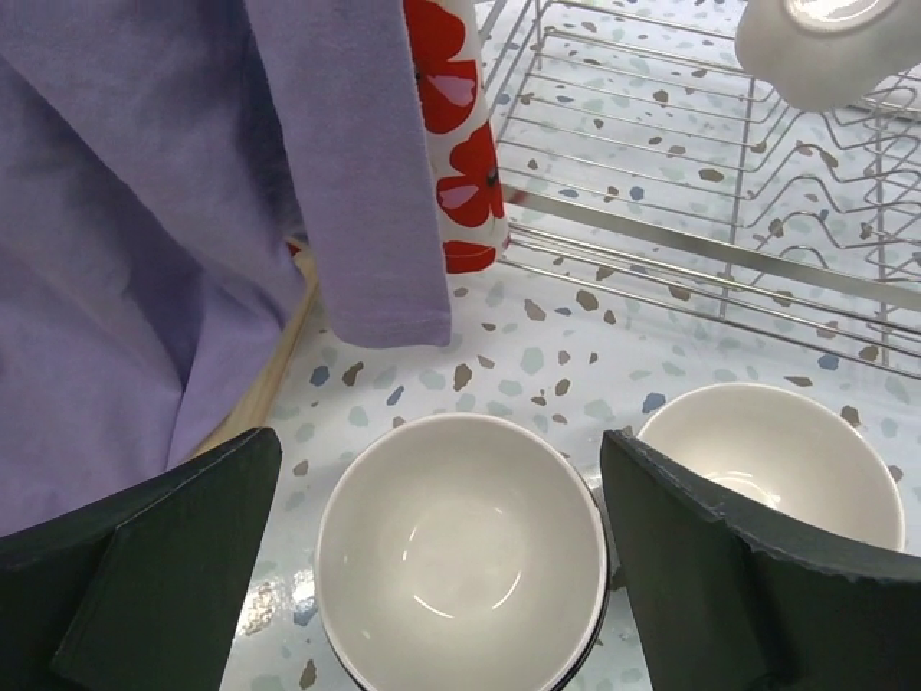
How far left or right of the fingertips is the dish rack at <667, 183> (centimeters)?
right 17.7 centimeters
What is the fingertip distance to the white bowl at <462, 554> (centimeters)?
around 14.5 centimeters
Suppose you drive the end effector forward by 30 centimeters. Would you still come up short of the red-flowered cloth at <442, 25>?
no
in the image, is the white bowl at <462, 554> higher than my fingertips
no
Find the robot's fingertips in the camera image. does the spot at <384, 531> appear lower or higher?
lower
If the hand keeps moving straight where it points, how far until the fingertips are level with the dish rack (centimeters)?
around 33.7 centimeters
